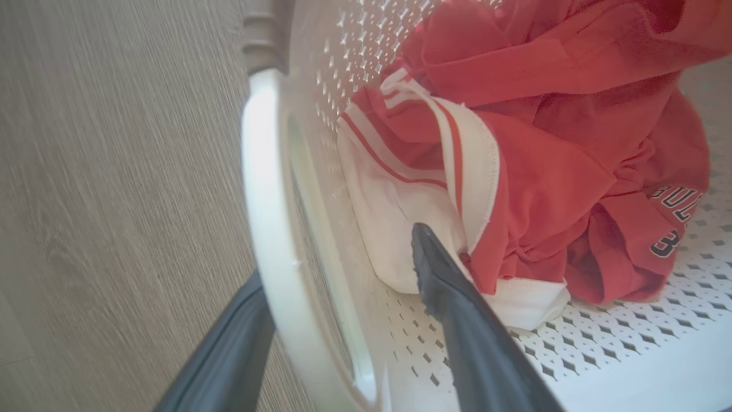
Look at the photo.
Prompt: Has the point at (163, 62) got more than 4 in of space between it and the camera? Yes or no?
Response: Yes

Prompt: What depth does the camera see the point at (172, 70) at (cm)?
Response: 22.2 cm

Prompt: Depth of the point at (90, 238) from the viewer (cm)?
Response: 23.3 cm

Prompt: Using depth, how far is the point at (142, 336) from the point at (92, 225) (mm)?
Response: 108 mm

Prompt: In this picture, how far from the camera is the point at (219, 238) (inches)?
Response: 9.4 in

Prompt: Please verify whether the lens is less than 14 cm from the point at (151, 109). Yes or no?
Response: No

